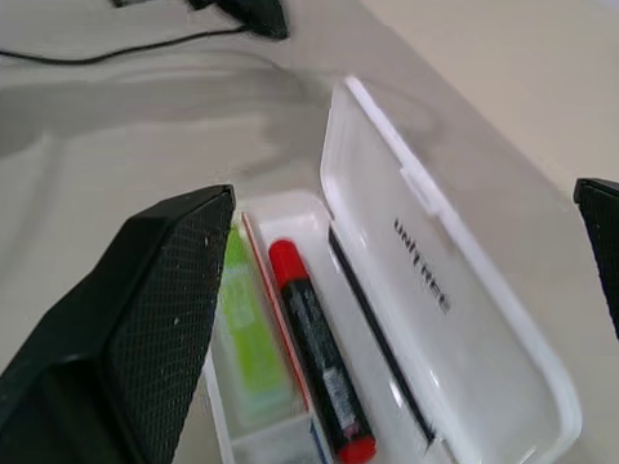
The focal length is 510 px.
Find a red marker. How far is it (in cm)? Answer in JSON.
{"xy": [348, 431], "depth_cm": 21.6}
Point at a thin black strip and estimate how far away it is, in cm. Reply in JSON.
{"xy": [386, 349], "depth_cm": 25.3}
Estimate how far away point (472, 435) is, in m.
0.204
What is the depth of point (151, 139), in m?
0.366
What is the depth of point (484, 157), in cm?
40.4
